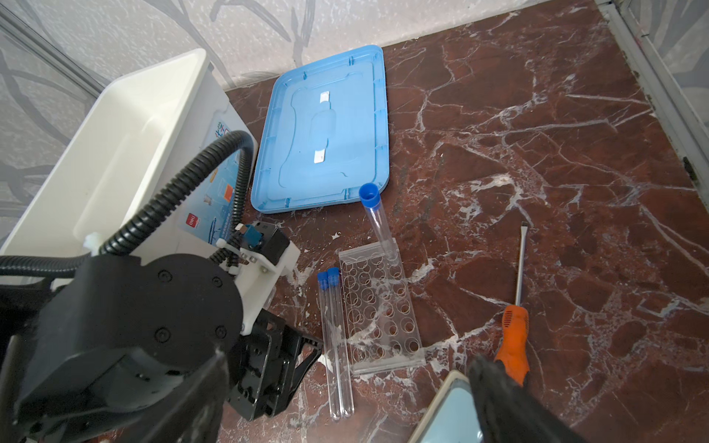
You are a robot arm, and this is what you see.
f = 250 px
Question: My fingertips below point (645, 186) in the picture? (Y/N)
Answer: Y.

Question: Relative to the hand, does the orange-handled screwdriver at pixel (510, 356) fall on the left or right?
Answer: right

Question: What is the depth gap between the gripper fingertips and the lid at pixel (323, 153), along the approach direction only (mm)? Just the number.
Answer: 386

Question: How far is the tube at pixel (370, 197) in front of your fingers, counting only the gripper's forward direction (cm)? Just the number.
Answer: 12.3

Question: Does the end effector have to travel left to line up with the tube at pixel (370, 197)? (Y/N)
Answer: N.

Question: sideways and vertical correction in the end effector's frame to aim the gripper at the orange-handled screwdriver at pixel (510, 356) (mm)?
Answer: 159 right; 124 down

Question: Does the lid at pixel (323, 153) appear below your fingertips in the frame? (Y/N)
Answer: N.

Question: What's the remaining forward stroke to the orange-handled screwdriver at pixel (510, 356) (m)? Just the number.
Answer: 0.095

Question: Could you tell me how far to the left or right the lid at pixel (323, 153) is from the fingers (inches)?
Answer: 1.3 left

